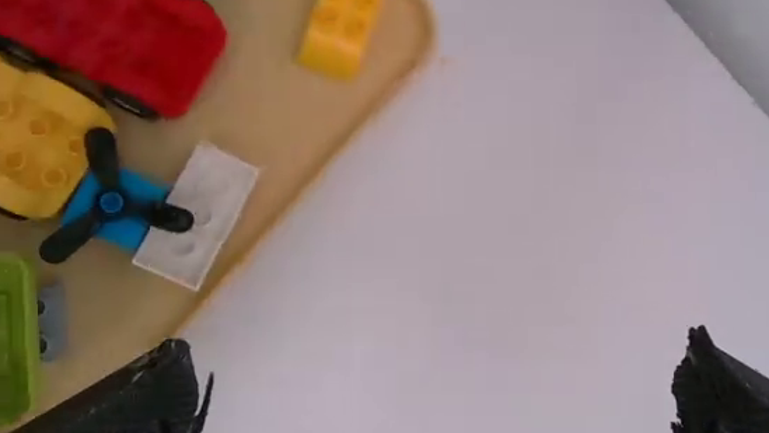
jaws-to-small yellow brick translation: 2.0 in left, 0.6 in up, 8.9 in forward.
finger-to-black propeller gap: 7.9 in.
the white plate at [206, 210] lateral position vs fingertips: 4.2 in left.
jaw tips to the white plate forward along the approach axis: 6.2 in.
